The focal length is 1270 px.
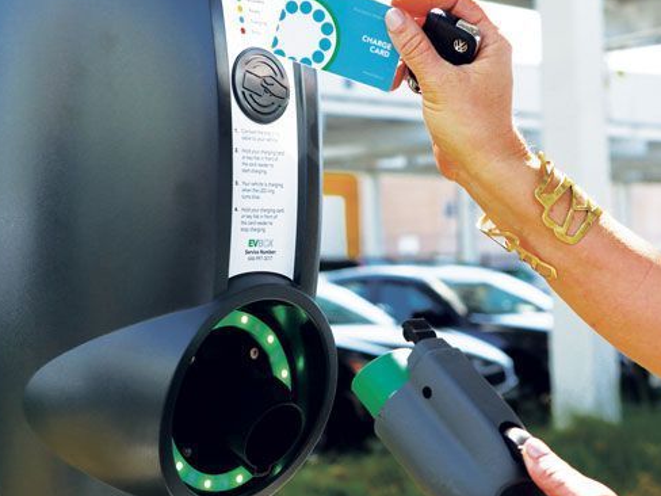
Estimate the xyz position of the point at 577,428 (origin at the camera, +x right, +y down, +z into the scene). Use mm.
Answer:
(1460, 1069, 7567)

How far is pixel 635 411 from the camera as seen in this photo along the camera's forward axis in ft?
29.9

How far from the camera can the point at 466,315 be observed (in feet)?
36.3

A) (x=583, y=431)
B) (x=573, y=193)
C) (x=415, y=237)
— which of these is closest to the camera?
(x=573, y=193)

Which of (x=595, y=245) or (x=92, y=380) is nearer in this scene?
(x=92, y=380)

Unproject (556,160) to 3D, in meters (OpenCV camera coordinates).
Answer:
(1.59, -0.62, 8.99)

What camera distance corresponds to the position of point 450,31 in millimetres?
1372

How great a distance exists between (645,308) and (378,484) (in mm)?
4909

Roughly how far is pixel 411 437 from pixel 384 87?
1.42 feet

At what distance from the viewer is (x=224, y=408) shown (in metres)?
1.24

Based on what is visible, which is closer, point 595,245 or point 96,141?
point 96,141

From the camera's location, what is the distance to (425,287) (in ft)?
37.2

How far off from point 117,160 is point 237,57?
0.16 meters

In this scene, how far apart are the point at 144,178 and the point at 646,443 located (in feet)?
19.7

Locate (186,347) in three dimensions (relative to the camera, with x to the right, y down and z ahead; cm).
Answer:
(-13, 9, 117)

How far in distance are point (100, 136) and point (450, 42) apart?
0.41m

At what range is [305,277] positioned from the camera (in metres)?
1.34

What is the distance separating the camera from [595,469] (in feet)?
21.3

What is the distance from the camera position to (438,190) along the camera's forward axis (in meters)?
56.8

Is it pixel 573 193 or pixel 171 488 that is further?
pixel 573 193

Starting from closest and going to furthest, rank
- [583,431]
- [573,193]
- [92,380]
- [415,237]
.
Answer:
[92,380] → [573,193] → [583,431] → [415,237]

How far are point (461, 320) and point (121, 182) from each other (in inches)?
385

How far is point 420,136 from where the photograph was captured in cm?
2719
